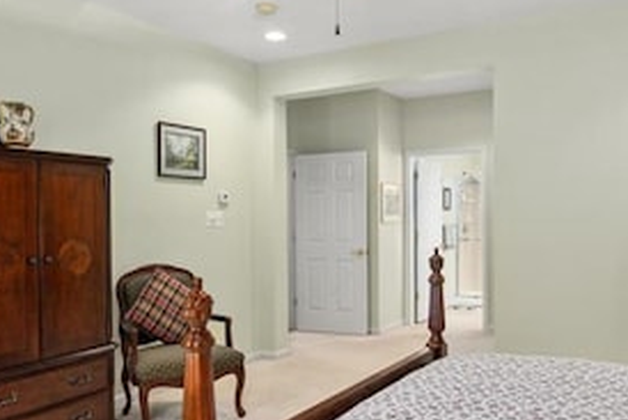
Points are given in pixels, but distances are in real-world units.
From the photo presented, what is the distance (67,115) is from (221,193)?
148 cm

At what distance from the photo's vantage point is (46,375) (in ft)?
9.75

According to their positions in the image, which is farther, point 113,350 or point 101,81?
point 101,81

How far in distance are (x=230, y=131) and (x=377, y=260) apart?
2244mm

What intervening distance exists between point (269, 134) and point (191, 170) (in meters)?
0.98

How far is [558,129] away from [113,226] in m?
3.16

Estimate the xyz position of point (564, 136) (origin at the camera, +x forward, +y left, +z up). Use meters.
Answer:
(3.97, -1.76, 0.51)

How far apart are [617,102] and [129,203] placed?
3.41 meters

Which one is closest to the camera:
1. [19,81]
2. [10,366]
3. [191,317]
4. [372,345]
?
[191,317]

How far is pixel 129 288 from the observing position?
3.88 meters

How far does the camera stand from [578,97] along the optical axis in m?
3.91

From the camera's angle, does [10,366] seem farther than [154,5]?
No

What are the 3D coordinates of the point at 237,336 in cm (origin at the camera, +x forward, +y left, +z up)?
(502, 66, -110)

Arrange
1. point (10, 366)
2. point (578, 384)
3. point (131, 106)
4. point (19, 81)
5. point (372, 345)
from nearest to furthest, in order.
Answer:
1. point (578, 384)
2. point (10, 366)
3. point (19, 81)
4. point (131, 106)
5. point (372, 345)

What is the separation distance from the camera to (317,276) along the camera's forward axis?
6535 millimetres

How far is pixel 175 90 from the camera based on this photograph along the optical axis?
448 centimetres

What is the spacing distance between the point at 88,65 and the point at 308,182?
3.16 m

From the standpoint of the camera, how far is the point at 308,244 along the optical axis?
21.6ft

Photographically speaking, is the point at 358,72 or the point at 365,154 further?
the point at 365,154

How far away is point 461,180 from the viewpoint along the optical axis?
332 inches

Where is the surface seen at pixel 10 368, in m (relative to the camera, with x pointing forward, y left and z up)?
(2.82, 1.46, -0.76)

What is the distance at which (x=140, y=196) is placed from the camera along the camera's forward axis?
4.18 meters

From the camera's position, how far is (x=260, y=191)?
5288 mm
